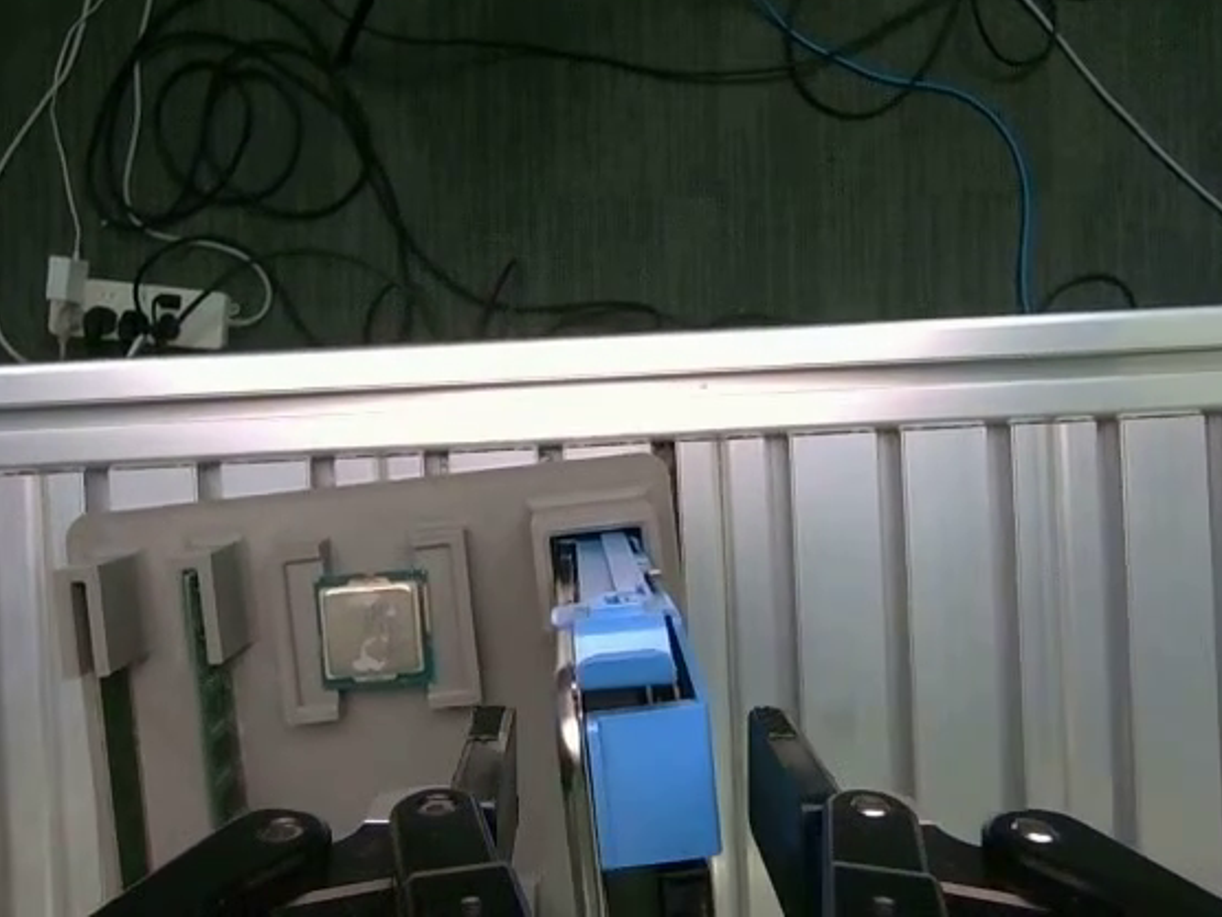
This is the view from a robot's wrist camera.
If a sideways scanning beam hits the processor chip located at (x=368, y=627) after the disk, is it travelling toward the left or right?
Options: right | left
left
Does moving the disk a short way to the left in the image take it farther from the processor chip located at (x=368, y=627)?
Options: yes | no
no
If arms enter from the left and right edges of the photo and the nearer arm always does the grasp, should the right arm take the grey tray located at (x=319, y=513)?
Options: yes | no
no
